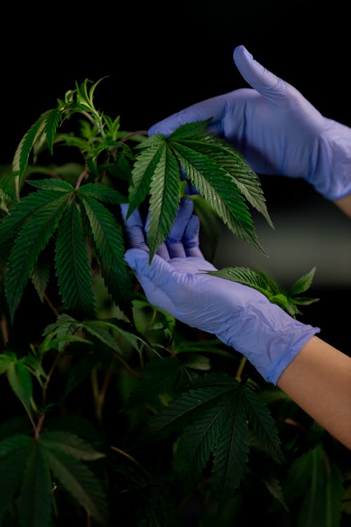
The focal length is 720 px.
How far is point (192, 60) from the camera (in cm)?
93.9
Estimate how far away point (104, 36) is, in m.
0.901
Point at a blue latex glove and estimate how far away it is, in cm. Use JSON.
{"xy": [213, 296], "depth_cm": 71.6}
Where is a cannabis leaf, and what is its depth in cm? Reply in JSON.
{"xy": [215, 431], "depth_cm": 65.8}
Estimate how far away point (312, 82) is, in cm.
97.2
